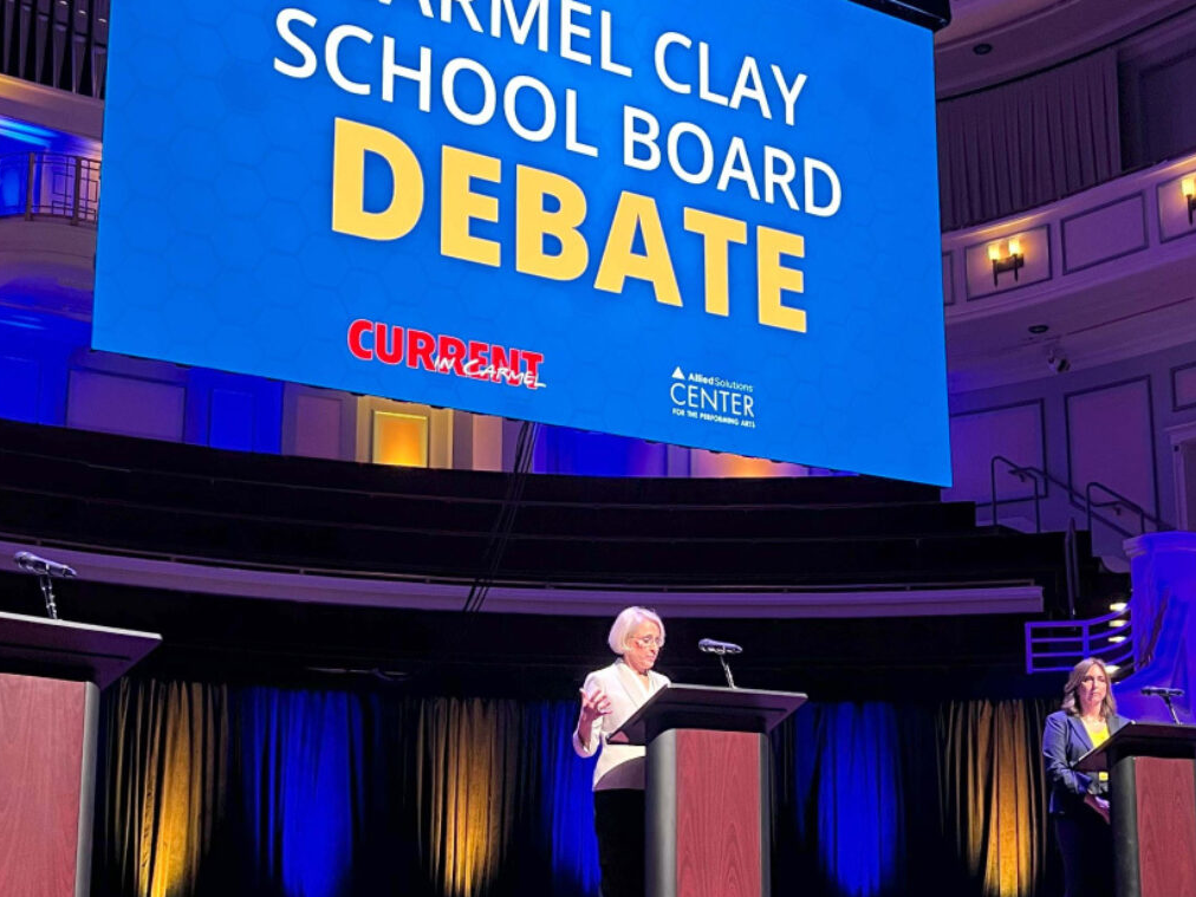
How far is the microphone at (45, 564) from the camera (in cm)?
276.8
